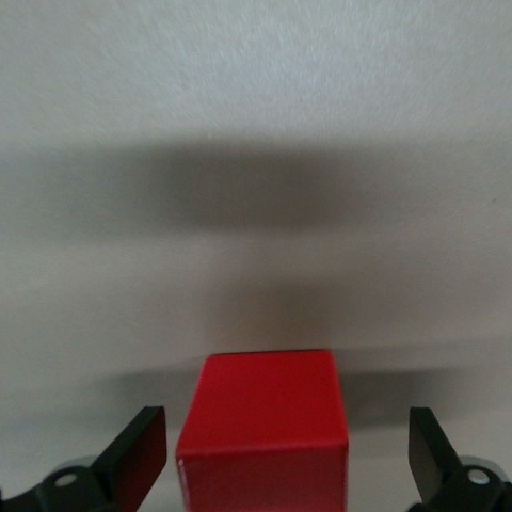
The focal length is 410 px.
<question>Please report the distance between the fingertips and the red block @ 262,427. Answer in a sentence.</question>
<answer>Distance is 4.6 cm.</answer>
